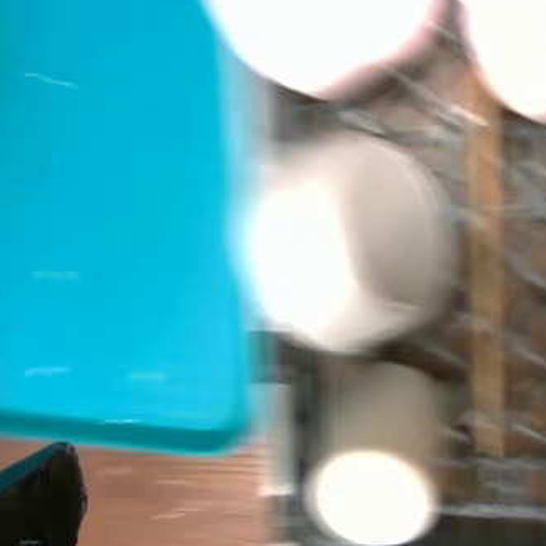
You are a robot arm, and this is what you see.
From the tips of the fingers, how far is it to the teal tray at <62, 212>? 38.5 cm
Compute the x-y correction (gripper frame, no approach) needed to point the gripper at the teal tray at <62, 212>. left: 21.2 cm / down: 5.4 cm
